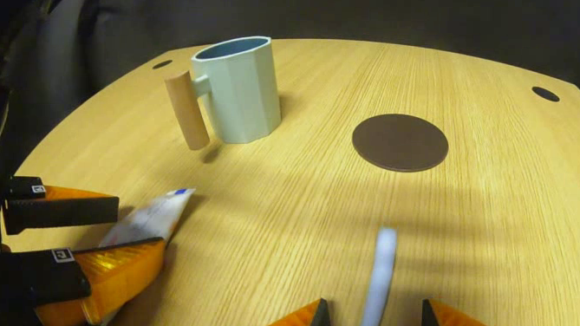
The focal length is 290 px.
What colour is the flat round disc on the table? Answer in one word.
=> Brown
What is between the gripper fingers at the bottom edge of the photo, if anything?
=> A thin, pale stick-like object with a rounded end is between the fingers.
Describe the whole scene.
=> A pale blue-green mug and a dark round disc sit on a light wood-grain table, with a dark background behind it. At the left, black and orange gripper fingers are around a whitish item with a blue mark near its tip. At the bottom, the orange tips of another gripper are on either side of a slim, pale stick.
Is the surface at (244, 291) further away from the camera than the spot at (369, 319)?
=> yep
